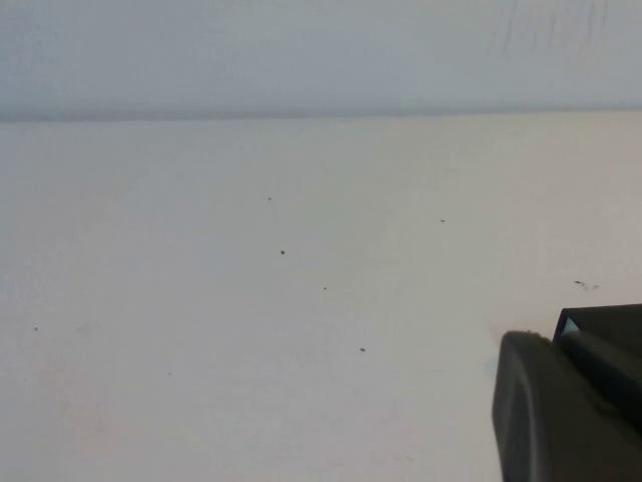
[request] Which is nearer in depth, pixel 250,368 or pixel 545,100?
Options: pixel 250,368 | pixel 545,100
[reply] pixel 250,368
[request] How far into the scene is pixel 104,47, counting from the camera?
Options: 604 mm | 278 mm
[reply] 604 mm
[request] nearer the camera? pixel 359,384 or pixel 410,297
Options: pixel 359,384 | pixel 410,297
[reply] pixel 359,384
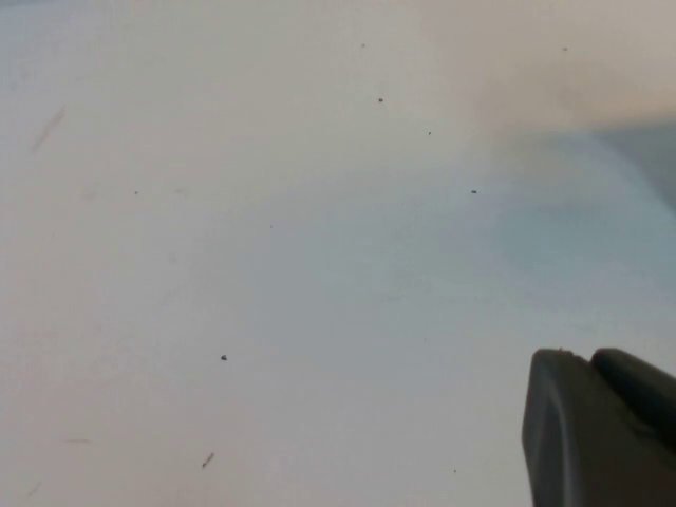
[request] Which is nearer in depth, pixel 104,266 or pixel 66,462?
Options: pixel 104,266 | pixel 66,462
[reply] pixel 66,462
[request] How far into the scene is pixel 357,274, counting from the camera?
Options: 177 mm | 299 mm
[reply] 299 mm
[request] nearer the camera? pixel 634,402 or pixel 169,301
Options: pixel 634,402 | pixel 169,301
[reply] pixel 634,402
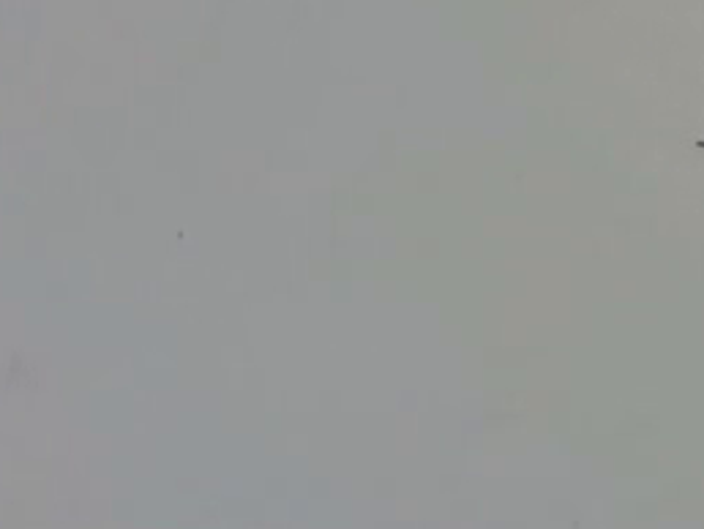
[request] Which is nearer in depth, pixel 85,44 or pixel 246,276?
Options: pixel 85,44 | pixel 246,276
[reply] pixel 246,276
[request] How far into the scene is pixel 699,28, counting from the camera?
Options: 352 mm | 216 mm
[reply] 352 mm
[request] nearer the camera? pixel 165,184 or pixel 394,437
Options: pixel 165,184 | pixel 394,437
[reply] pixel 394,437
